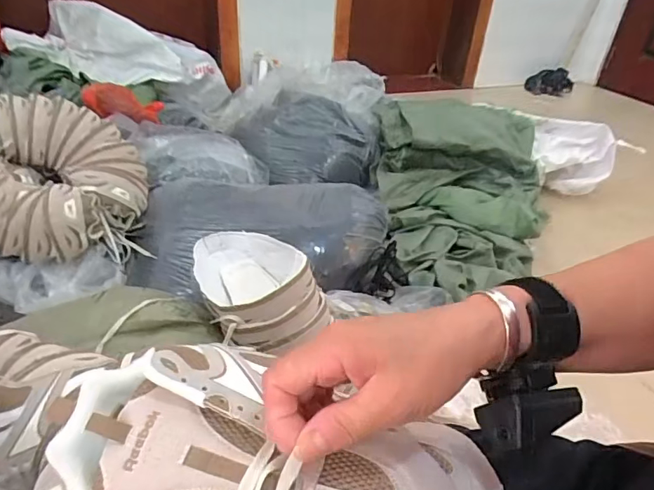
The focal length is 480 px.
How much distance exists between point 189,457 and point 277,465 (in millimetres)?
50

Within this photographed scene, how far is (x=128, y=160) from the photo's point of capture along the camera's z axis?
1061mm

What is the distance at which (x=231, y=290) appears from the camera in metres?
0.760

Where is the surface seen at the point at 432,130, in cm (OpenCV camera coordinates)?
(32.0, -34.1, 143.4)

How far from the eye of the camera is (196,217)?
1024 millimetres

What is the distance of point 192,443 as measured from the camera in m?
0.273

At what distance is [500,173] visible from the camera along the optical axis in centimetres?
148.0

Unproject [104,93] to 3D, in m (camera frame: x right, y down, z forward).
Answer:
(-0.591, -0.402, 1.335)

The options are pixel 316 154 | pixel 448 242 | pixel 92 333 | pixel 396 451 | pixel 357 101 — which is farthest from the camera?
pixel 357 101

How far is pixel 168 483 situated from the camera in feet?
0.860

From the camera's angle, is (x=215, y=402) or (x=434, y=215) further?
(x=434, y=215)

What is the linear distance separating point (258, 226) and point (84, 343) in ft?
1.448

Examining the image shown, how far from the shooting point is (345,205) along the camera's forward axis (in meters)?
1.090

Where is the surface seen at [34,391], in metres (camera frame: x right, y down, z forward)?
(-0.284, 0.144, 0.474)

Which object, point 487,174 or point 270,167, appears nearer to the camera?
point 270,167

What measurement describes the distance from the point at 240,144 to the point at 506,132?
2.713 ft

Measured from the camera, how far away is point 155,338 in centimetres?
68.0

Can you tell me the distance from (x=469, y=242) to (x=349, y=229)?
352mm

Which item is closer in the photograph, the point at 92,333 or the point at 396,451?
the point at 396,451

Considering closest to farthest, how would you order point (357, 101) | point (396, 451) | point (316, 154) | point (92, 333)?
point (396, 451) → point (92, 333) → point (316, 154) → point (357, 101)

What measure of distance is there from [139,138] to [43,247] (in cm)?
43.7

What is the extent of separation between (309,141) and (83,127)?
57.7 cm

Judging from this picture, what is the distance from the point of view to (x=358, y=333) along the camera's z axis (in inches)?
9.72
